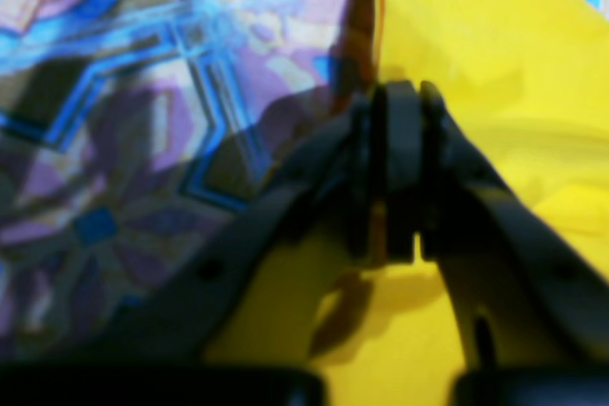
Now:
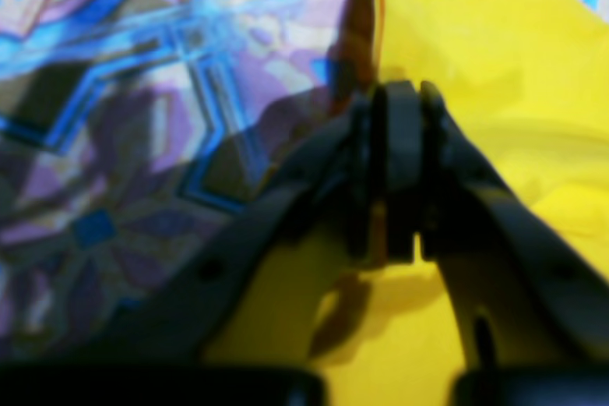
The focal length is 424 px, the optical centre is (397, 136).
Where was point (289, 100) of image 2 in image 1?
[291, 98]
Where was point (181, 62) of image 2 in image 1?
[182, 59]
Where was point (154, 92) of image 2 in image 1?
[155, 89]
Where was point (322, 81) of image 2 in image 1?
[323, 79]
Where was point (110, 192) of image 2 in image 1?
[112, 190]
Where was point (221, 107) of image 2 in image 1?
[223, 104]
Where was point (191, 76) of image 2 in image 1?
[192, 73]
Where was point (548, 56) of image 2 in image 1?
[550, 54]
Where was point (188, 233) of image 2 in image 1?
[188, 231]
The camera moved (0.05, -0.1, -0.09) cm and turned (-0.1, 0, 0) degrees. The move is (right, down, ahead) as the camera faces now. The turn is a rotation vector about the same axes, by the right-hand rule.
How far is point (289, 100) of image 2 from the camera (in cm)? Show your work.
Same point in image 1: (291, 98)
Lens distortion: small
Corrected for the turn = (291, 98) rotated by (0.1, 0, 0) degrees = (291, 97)
Disparity in y = 97 − 100 = -3 px, too small to triangulate
Depth by eye ≈ 12.7 cm
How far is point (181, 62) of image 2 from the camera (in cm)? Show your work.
Same point in image 1: (182, 59)
Lens distortion: small
Corrected for the turn = (182, 59) rotated by (0.1, 0, 0) degrees = (182, 58)
Disparity in y = 58 − 62 = -4 px, too small to triangulate
Depth by eye ≈ 11.5 cm
